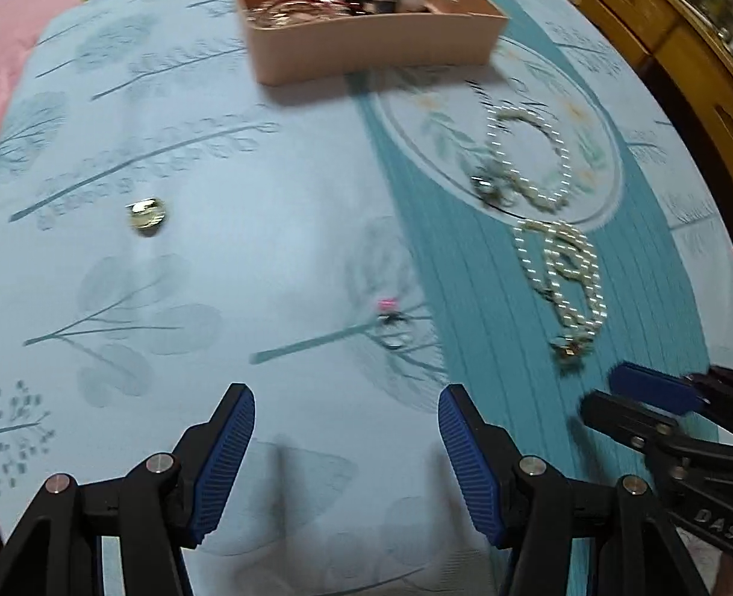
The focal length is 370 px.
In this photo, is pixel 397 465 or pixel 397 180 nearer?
pixel 397 465

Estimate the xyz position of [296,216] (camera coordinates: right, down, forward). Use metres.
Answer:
(-0.035, -0.041, 0.181)

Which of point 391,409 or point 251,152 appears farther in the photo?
point 251,152

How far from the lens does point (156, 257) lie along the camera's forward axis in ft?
0.544

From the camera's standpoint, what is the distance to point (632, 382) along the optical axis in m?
0.162

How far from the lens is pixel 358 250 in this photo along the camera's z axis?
0.592 feet

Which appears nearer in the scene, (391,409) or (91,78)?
(391,409)

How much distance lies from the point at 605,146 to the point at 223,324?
30.2cm

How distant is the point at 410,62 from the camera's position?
0.221 metres

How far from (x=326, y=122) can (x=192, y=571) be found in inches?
9.95

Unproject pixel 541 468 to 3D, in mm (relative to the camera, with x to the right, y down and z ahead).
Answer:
(41, 39, 73)

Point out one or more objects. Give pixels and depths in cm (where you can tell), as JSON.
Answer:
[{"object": "pearl bracelet", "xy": [528, 155]}, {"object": "tan cardboard box", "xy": [374, 35], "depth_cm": 18.8}, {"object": "pink stone", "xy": [387, 305], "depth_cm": 17.5}, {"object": "tangled pearl necklace", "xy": [561, 276]}]

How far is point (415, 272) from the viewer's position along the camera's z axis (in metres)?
0.181

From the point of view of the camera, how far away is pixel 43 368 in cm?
14.0

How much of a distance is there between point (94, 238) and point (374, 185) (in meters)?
0.159

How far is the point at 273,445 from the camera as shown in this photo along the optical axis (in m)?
0.150

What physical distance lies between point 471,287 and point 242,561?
0.175m

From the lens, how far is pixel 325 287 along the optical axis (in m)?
0.173
